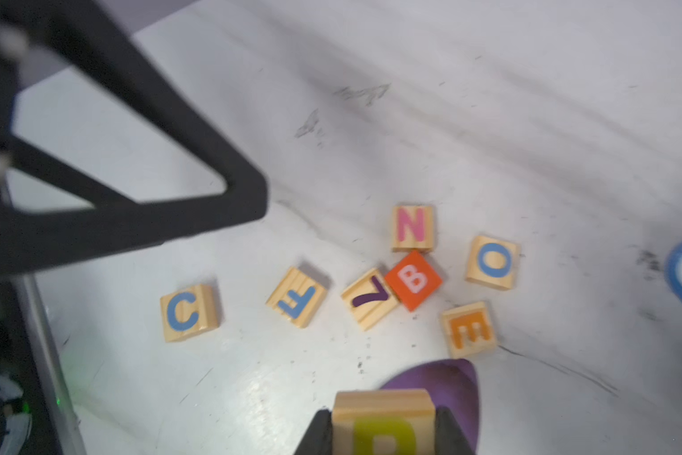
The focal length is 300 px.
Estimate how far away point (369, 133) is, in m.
0.25
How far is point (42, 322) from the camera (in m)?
0.22
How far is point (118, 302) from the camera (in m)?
0.22
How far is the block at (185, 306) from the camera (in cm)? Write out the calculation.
Physical span ≈ 3.1 cm
Endpoints: (180, 290), (195, 334)
Span in pixels = √((195 - 180)² + (334 - 290)²) = 46 px
Distance = focal length · physical span / span in pixels = 300 · 3.1 / 46 = 20.2 cm
